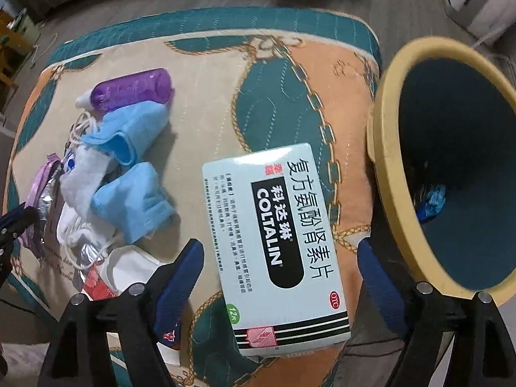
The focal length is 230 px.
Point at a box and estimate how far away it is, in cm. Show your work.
Position in the image: (265, 202)
Edges: (217, 264), (333, 241)
Span in pixels = sqrt((333 - 217)^2 + (264 - 241)^2) = 118 px
Actual span: about 6.8 cm
Depth = focal length * actual span / span in pixels = 230 * 6.8 / 118 = 13.3 cm
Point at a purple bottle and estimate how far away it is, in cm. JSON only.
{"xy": [117, 93], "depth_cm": 15.4}
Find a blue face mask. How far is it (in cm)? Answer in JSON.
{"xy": [132, 202], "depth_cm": 12.7}
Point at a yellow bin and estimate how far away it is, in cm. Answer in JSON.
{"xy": [446, 113], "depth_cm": 23.7}
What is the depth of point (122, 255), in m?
0.132
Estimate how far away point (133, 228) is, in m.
0.132
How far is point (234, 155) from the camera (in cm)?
16.1
